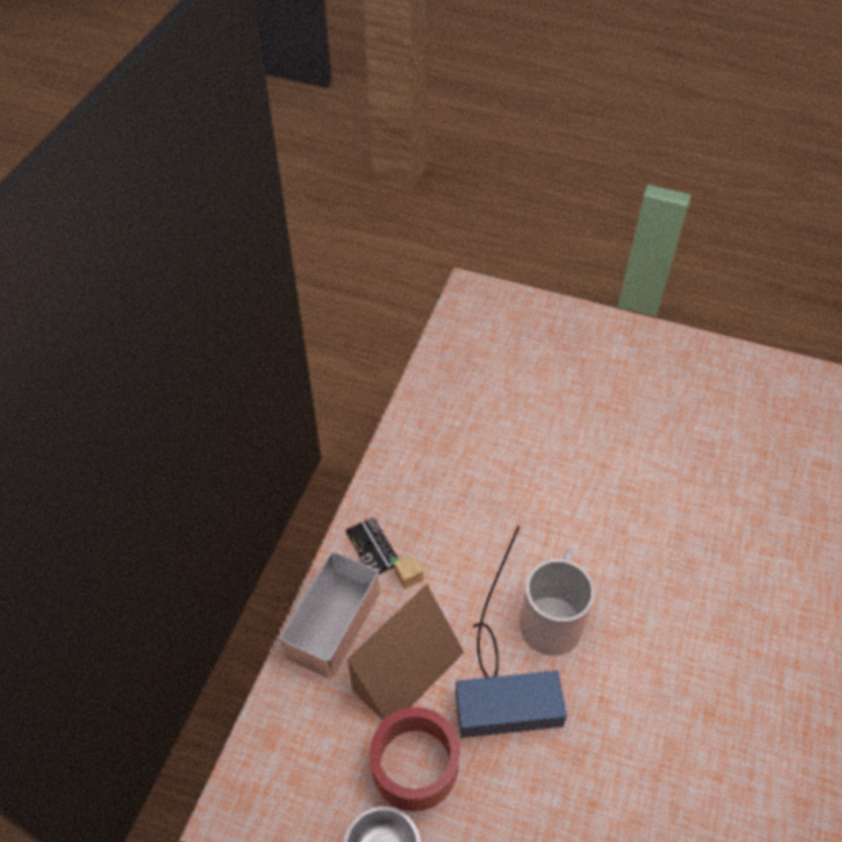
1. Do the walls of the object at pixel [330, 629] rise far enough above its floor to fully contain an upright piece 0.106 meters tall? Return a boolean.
false
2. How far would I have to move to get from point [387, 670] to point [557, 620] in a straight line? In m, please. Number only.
0.199
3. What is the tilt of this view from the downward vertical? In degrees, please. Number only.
37
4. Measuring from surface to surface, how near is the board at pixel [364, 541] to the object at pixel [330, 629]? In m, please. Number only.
0.010
